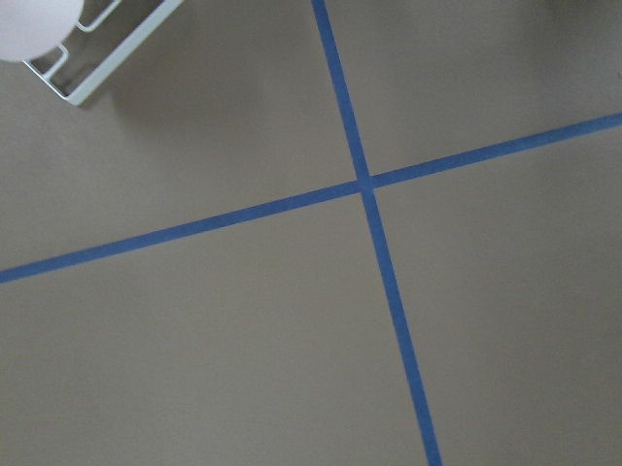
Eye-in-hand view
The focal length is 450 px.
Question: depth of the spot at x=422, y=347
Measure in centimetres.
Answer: 33.8

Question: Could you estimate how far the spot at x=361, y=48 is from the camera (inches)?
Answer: 13.9

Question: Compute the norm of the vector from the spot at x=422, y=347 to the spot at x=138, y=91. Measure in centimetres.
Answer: 29.8

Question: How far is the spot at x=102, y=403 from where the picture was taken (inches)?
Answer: 13.7

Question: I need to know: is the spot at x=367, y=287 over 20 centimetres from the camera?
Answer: Yes.

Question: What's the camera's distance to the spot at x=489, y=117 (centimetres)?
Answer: 34.4

